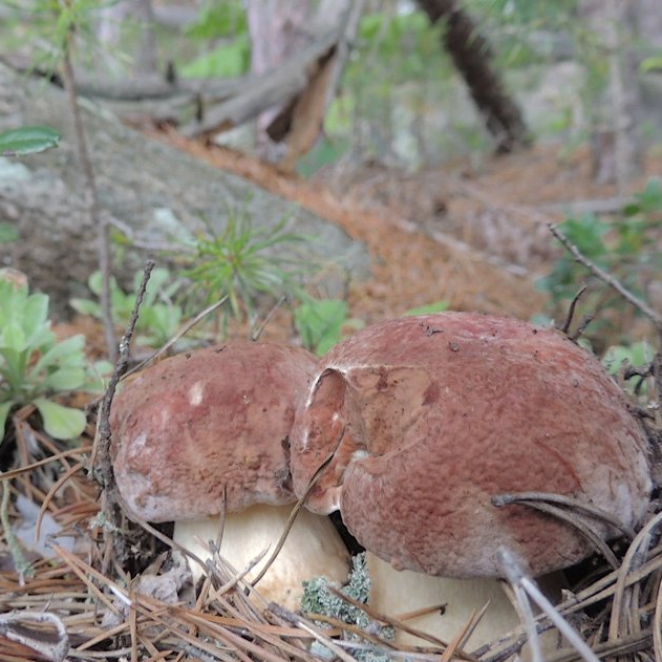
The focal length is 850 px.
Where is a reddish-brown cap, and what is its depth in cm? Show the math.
Position in the image: (468, 442)
Edge pixels: (295, 426), (647, 464)
Span in the image = sqrt((647 - 295)^2 + (464 - 426)^2) = 354 px
True span ≈ 8.4 cm
Distance = focal length * true span / span in the image = 850 * 8.4 / 354 = 20.2 cm
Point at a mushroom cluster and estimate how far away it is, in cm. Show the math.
Position in the image: (388, 460)
Edge pixels: (111, 447), (648, 468)
Span in the image = sqrt((648 - 111)^2 + (468 - 447)^2) = 537 px
True span ≈ 13.5 cm
Distance = focal length * true span / span in the image = 850 * 13.5 / 537 = 21.4 cm
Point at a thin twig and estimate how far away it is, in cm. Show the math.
Position in the image: (92, 196)
Edge pixels: (67, 36), (114, 360)
Span in the image = sqrt((114 - 67)^2 + (360 - 36)^2) = 327 px
True span ≈ 12.9 cm
Distance = focal length * true span / span in the image = 850 * 12.9 / 327 = 33.5 cm
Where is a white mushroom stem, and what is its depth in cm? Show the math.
Position in the image: (454, 600)
Edge pixels: (370, 592), (555, 636)
Span in the image = sqrt((555 - 370)^2 + (636 - 592)^2) = 190 px
True span ≈ 5.0 cm
Distance = focal length * true span / span in the image = 850 * 5.0 / 190 = 22.4 cm
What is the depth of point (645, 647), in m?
0.20
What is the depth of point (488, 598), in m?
0.22
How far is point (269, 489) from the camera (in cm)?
23.5
